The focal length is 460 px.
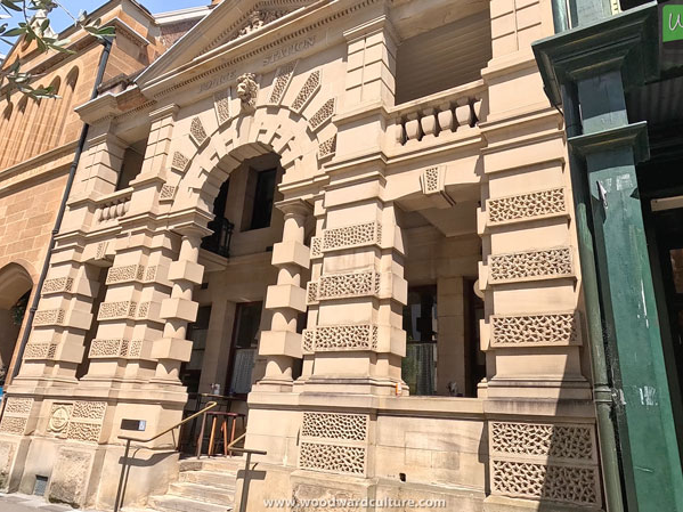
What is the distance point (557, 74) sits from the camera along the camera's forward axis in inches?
142

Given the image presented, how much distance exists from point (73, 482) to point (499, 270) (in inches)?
346

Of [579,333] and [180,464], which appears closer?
[579,333]

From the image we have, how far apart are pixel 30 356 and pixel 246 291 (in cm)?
529

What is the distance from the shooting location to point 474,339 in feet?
30.1

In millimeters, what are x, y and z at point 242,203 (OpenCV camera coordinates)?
(-2809, -1491, 13283)

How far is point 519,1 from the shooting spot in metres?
7.08

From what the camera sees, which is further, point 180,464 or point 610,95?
point 180,464

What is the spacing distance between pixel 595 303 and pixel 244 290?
1000cm

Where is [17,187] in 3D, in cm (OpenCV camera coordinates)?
(-1040, -220, 1523)

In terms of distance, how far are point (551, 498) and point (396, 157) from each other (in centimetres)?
516

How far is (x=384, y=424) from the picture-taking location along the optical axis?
6360mm

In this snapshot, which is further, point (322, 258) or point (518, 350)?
point (322, 258)

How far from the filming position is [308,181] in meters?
8.61

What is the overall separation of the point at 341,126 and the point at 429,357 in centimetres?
488

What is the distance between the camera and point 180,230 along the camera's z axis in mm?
10318

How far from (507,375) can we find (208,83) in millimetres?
9428

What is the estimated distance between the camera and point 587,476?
188 inches

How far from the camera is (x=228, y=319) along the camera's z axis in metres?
12.4

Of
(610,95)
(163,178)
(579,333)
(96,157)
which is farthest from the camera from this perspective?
(96,157)

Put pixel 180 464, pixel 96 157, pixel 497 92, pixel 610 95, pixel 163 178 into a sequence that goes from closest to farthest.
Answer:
1. pixel 610 95
2. pixel 497 92
3. pixel 180 464
4. pixel 163 178
5. pixel 96 157

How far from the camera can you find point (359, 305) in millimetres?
6956

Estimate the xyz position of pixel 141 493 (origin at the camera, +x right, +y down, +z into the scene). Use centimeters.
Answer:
(-361, 430, 852)
